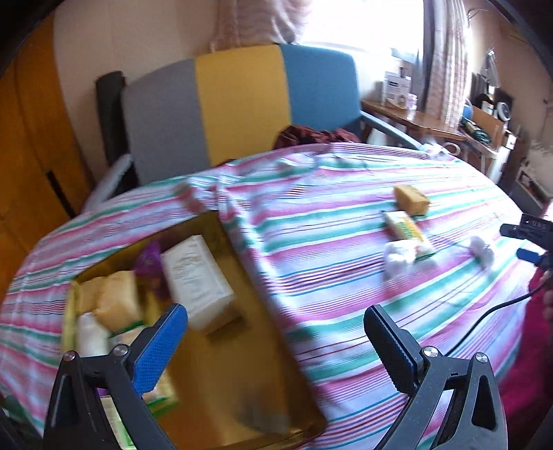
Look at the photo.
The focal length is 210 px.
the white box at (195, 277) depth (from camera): 203 mm
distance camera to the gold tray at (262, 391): 170 mm
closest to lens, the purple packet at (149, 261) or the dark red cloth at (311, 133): the purple packet
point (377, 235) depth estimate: 300 mm
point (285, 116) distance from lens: 807 mm
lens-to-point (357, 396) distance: 150 mm
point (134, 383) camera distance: 50 mm
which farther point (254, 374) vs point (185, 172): point (185, 172)
